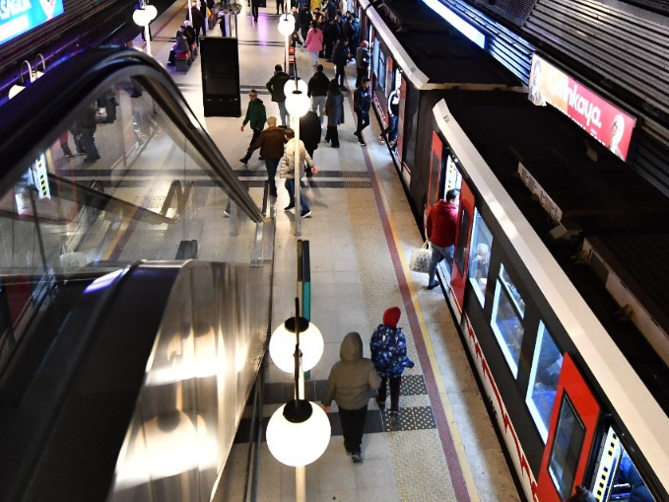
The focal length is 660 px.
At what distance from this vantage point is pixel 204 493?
11.9 feet

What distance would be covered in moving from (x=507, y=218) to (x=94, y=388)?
398 cm

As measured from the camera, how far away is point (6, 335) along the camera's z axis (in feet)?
7.09

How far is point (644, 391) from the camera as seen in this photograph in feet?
10.3

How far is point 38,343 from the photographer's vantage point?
6.72 feet

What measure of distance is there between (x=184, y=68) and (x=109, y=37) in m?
3.07

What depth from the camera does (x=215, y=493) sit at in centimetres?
553

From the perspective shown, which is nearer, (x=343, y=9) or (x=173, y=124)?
(x=173, y=124)

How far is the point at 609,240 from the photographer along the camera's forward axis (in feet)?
13.9

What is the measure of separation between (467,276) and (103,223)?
411cm

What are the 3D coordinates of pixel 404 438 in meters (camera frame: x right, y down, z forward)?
(0.66, 1.70, 6.03)

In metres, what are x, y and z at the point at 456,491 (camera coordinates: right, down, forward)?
(1.02, 1.98, 5.42)

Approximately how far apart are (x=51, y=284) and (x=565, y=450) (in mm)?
3335

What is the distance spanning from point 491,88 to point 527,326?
482cm

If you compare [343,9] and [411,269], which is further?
[343,9]

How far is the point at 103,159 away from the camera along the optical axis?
29.0ft

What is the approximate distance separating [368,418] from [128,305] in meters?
4.48

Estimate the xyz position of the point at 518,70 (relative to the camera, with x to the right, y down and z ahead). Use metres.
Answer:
(2.85, -2.80, 9.75)

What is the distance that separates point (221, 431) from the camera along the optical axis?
4251 mm

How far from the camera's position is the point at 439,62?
10177 mm

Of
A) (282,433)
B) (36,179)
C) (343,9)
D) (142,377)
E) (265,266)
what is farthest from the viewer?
(343,9)

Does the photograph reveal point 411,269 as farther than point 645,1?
Yes

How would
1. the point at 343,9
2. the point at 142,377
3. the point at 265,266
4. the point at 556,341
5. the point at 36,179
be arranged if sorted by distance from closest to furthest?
the point at 142,377 < the point at 36,179 < the point at 556,341 < the point at 265,266 < the point at 343,9
